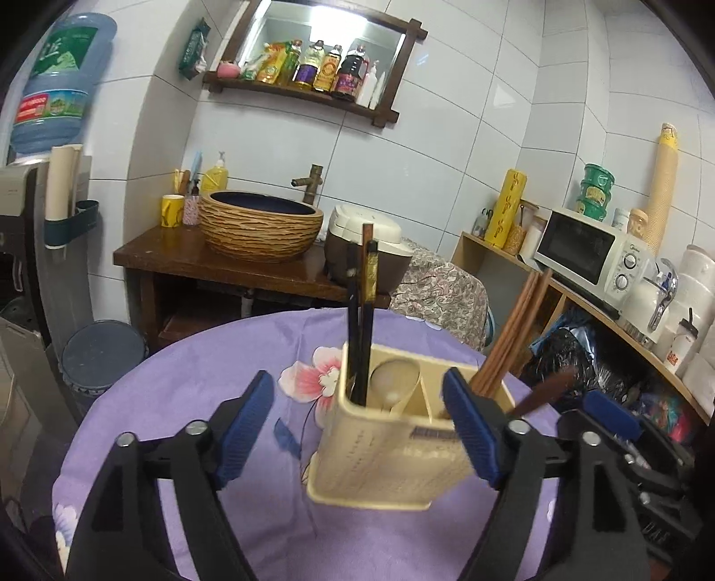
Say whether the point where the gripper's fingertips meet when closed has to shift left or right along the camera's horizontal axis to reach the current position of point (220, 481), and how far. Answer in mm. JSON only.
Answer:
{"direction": "left", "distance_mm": 38}

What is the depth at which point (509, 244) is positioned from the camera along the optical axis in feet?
3.417

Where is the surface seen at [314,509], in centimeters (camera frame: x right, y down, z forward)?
(-4.0, 19.5, 19.9)

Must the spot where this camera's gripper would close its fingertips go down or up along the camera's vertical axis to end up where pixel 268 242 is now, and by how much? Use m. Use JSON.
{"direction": "up", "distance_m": 0.179}

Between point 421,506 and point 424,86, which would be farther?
point 424,86

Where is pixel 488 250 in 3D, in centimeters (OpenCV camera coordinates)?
(66.8, -25.3, 128.1)

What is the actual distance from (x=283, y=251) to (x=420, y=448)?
2.042 ft

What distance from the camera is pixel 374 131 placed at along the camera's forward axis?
93.5 centimetres

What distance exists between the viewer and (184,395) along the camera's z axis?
0.854 feet

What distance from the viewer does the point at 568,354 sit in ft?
1.982

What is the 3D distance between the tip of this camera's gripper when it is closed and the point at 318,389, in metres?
0.241

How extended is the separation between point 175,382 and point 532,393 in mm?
361

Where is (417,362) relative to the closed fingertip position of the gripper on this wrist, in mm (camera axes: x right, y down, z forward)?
(48, 15, 82)

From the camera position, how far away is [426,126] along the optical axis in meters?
0.958

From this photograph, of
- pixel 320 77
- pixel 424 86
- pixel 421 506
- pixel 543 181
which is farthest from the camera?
pixel 543 181

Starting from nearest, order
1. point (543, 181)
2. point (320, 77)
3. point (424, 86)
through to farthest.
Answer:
point (320, 77)
point (424, 86)
point (543, 181)

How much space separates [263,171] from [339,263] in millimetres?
557

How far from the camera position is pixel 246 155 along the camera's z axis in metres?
0.868

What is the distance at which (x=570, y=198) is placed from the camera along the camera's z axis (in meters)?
0.821

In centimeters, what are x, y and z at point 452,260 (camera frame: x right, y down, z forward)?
(46.3, -19.7, 128.9)

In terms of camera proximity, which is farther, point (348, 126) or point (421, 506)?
point (348, 126)

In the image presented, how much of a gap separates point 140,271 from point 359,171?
2.797ft

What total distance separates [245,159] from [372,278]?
968mm

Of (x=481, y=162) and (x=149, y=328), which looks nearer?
(x=149, y=328)

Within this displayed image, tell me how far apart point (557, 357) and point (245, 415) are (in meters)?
0.831

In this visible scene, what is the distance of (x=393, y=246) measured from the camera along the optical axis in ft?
2.153

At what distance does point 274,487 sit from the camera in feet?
0.679
